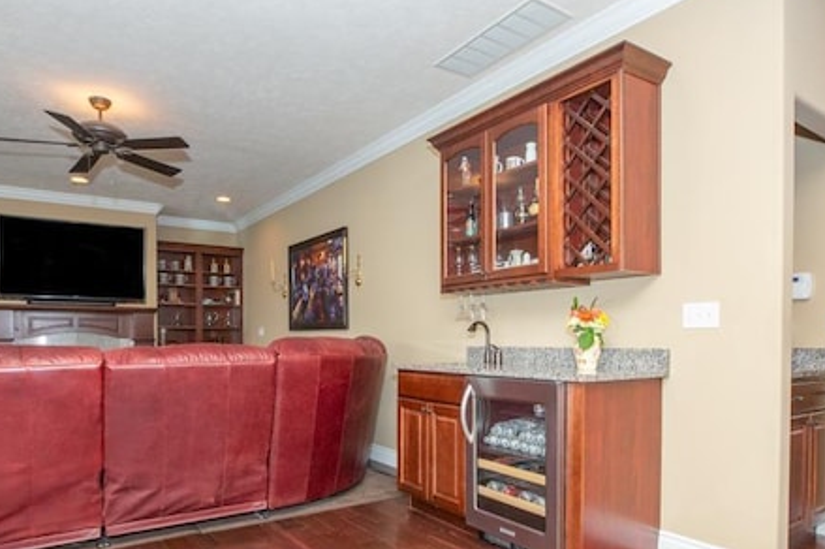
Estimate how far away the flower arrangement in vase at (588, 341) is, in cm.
280.3
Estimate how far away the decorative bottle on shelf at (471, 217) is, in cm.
354.9
